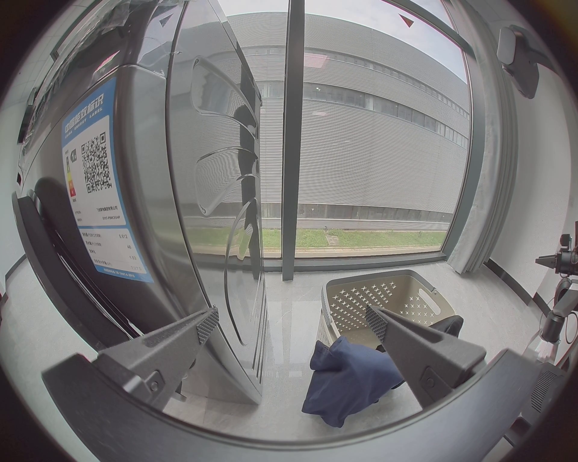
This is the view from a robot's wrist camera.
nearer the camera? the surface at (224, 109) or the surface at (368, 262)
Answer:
the surface at (224, 109)
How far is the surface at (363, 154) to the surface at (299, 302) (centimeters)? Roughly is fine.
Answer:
about 87 cm
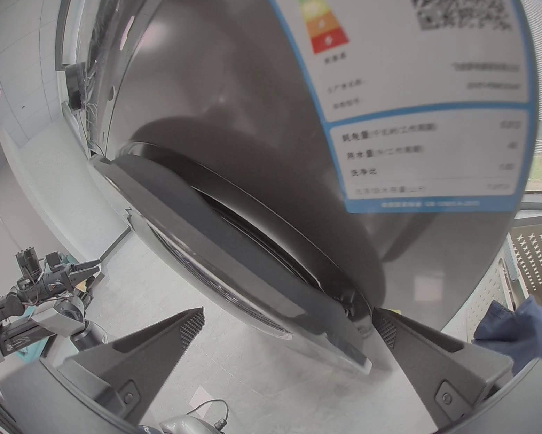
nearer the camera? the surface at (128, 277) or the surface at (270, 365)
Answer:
the surface at (270, 365)
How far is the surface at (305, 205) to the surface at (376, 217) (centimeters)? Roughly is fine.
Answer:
about 3 cm
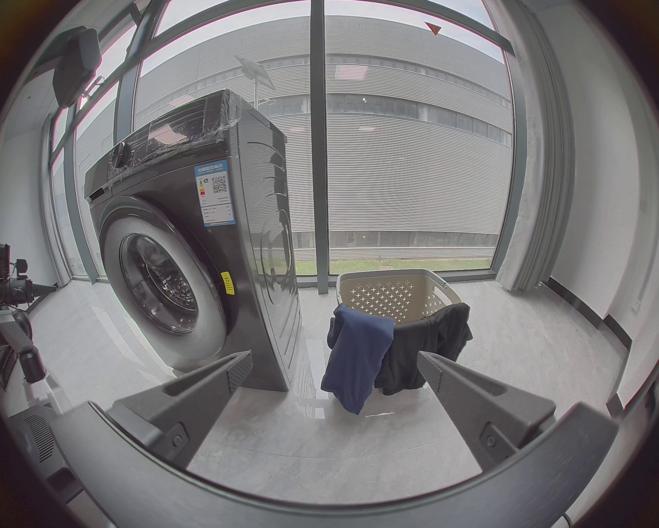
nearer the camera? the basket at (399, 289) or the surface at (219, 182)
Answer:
the surface at (219, 182)
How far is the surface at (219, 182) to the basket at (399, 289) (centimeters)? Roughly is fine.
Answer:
about 67 cm
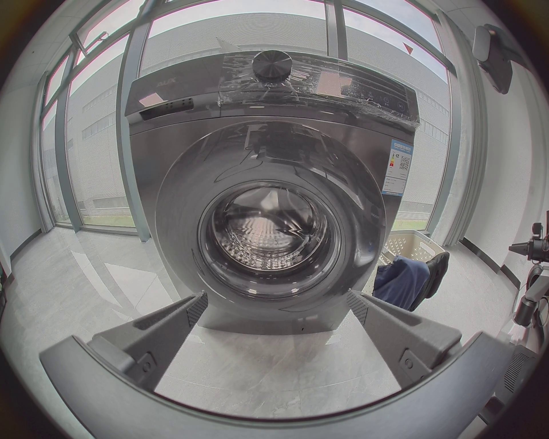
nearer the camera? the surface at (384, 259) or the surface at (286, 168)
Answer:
the surface at (286, 168)
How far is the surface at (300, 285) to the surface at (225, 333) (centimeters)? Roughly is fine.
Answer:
about 43 cm
